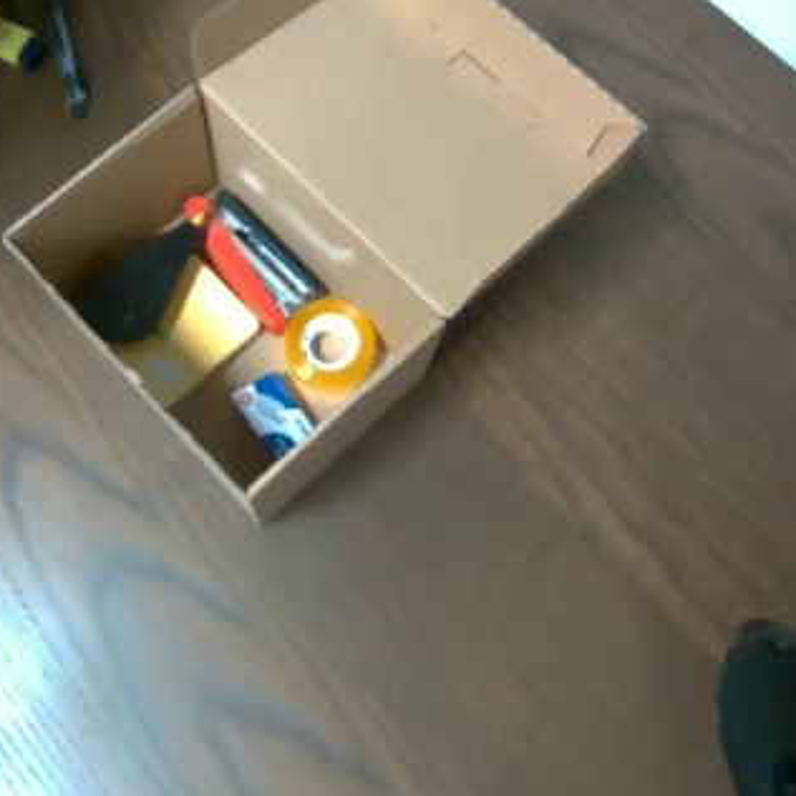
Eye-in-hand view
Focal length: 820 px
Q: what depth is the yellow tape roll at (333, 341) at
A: The depth is 501 millimetres.
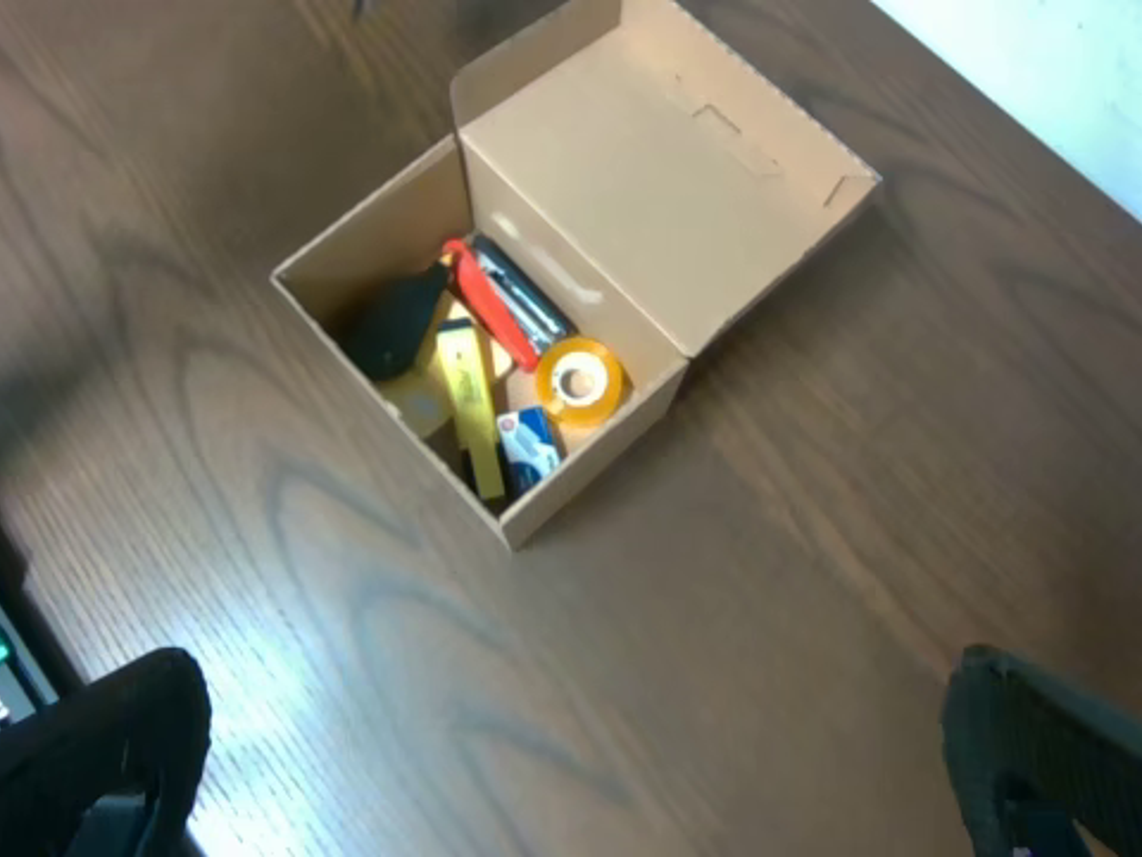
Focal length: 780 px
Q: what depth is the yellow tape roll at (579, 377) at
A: The depth is 502 millimetres.
